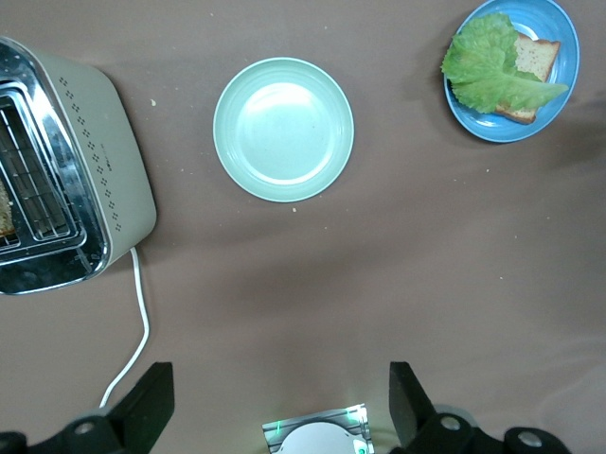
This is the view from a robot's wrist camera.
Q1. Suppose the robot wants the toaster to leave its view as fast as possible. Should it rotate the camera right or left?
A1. right

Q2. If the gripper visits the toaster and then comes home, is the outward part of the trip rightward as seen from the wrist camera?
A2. no

